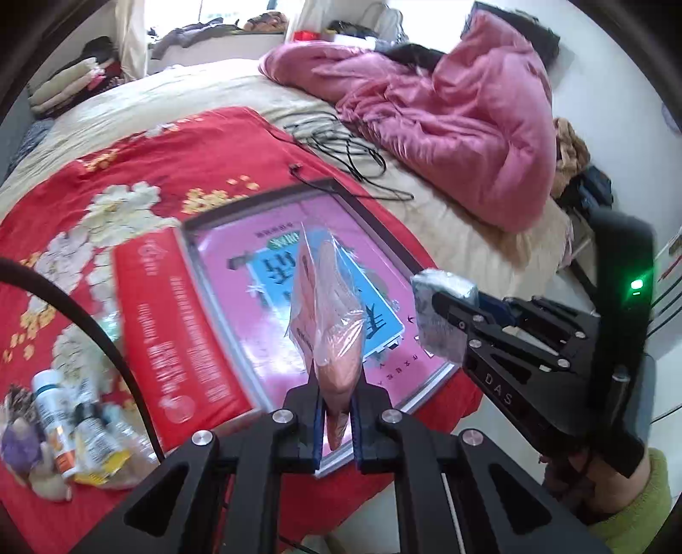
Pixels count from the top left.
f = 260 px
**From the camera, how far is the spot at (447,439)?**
0.066 meters

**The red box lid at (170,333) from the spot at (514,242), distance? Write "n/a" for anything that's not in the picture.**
0.607 meters

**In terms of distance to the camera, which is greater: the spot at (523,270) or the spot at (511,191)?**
the spot at (523,270)

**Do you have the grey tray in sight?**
yes

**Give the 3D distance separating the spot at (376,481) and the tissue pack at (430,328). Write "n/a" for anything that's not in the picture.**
0.159 meters

